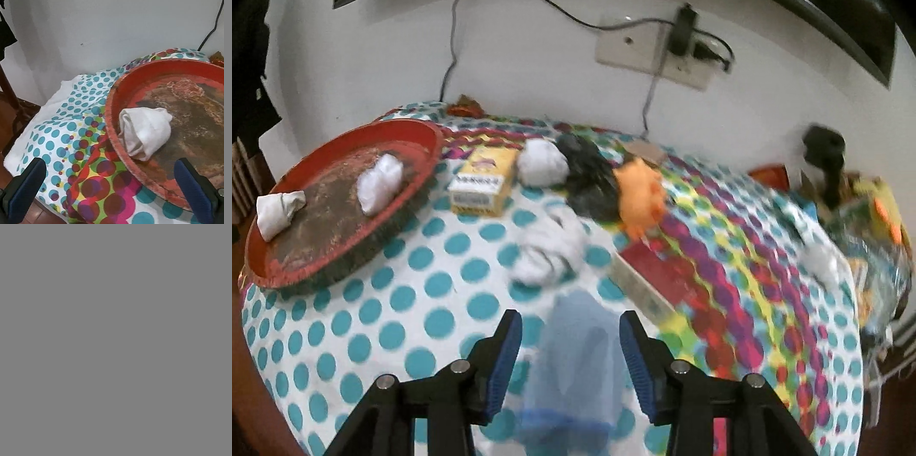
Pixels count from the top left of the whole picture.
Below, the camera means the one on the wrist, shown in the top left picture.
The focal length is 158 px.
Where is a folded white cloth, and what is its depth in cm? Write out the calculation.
Position in the image: (145, 130)
Edge pixels: (143, 161), (146, 107)
Apparent size = √((146 − 143)² + (161 − 107)²) = 54 px
Physical size ≈ 6.5 cm
Depth = focal length × physical size ÷ apparent size = 158 × 6.5 ÷ 54 = 19.0 cm
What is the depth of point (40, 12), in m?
0.571
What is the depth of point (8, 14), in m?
0.660
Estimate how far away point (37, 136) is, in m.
0.393
